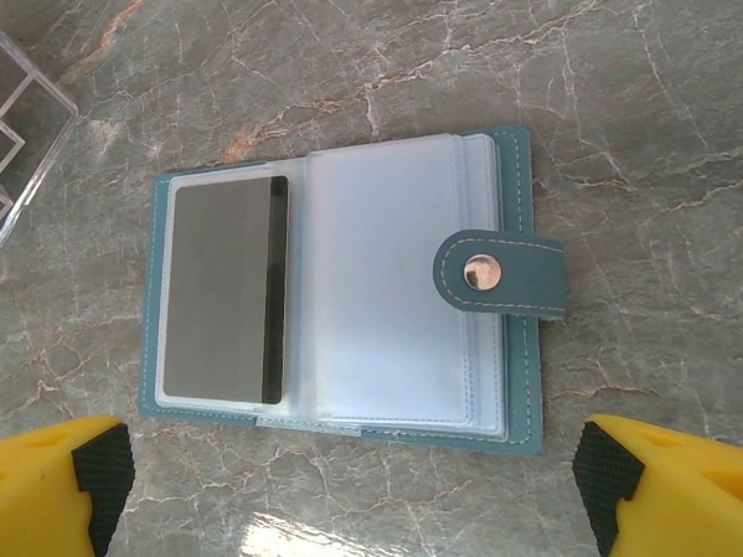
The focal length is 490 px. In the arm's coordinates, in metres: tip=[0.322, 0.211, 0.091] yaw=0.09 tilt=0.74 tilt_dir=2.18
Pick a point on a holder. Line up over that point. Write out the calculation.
Holder: pixel (522, 359)
Where the gripper would land: (437, 400)
Gap right in the image ≈ 0.025 m
Gap up in the image ≈ 0.013 m
Image right, in the arm's axes = (cos(yaw), sin(yaw)) = (cos(0.09), sin(0.09)) = (0.996, 0.090)
Image up, in the arm's axes = (-sin(yaw), cos(yaw)) = (-0.090, 0.996)
Move = gap right × image right + gap up × image up = 0.025 × (0.996, 0.090) + 0.013 × (-0.090, 0.996) = (0.024, 0.015) m
Goal = tip + move = (0.322, 0.211) + (0.024, 0.015) = (0.346, 0.226) m
Length of the move = √(0.024² + 0.015²) = 0.028 m
Lined up before moving (within 0.02 m)? 0.028 ≥ 0.02, so no
